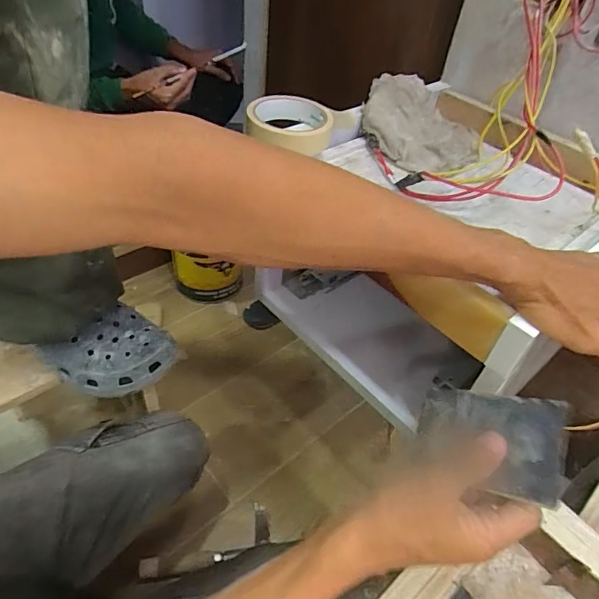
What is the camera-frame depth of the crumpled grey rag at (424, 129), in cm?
59.7
